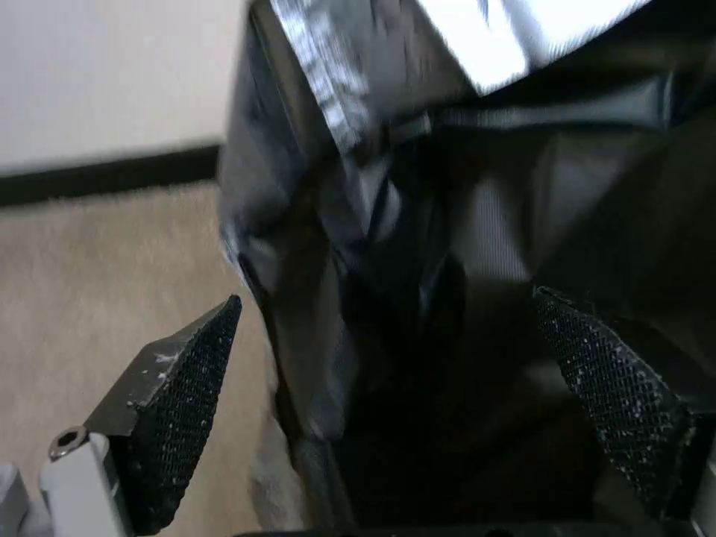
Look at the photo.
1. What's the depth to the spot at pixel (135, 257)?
467 millimetres
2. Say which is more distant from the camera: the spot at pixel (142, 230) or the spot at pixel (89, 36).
The spot at pixel (142, 230)
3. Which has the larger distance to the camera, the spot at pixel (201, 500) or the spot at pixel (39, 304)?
The spot at pixel (39, 304)
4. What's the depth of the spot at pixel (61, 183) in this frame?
488 millimetres
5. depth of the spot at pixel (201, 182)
511 millimetres
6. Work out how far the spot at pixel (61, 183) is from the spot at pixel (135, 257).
138 millimetres
